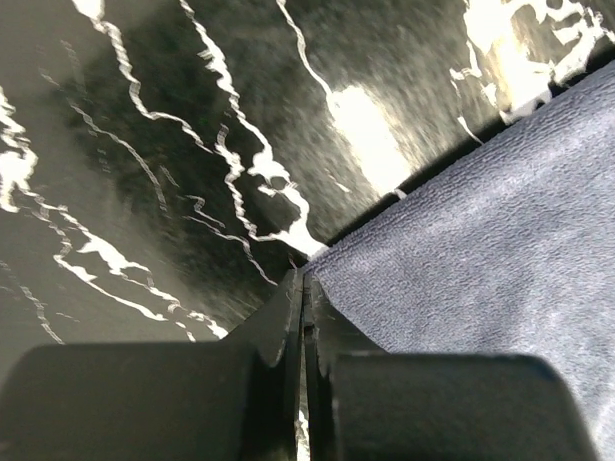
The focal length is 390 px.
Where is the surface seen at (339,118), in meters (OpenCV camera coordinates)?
(0.011, -0.038, 0.133)

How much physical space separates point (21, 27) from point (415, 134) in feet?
0.411

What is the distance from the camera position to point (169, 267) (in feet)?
0.474

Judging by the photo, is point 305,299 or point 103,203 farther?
point 103,203

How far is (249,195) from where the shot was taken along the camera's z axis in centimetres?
13.8

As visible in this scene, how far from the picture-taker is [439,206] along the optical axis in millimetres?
147

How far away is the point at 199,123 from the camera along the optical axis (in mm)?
127

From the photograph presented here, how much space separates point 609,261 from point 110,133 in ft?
0.661

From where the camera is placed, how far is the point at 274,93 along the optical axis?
12.7cm

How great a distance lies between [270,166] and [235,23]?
0.045m

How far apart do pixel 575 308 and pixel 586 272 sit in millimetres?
19

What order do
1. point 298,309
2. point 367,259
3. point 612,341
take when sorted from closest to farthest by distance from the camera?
point 298,309 < point 367,259 < point 612,341

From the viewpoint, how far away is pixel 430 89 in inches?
5.23

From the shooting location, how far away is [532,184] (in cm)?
14.6

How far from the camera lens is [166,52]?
4.64 inches

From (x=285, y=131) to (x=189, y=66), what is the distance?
0.036 metres

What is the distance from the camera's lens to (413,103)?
134 mm

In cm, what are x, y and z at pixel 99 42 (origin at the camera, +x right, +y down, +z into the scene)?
(-6.2, -5.6, 11.5)

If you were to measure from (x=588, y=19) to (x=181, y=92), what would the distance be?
139 mm

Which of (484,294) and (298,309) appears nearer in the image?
(298,309)

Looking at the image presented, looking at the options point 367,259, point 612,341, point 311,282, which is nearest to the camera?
point 311,282

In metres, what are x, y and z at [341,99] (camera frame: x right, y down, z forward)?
(0.011, -0.044, 0.130)

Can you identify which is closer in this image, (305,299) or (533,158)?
(305,299)
